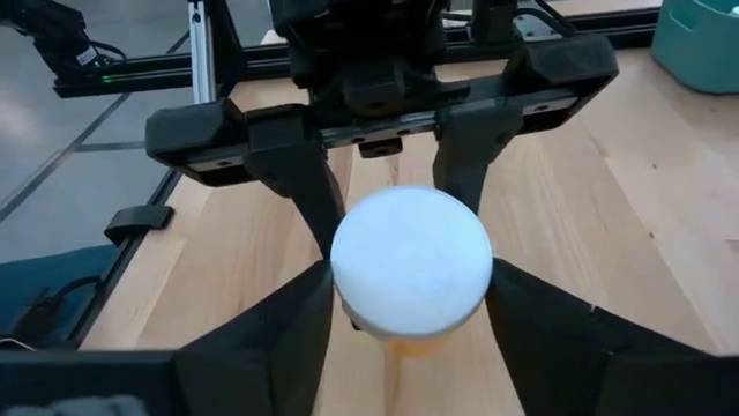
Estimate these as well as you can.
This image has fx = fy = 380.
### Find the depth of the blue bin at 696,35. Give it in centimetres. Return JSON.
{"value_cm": 36.7}

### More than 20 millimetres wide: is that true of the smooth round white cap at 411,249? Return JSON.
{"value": true}

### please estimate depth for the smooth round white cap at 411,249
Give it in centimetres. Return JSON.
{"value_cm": 10.3}

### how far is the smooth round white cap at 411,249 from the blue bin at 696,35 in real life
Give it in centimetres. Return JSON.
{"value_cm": 44.8}

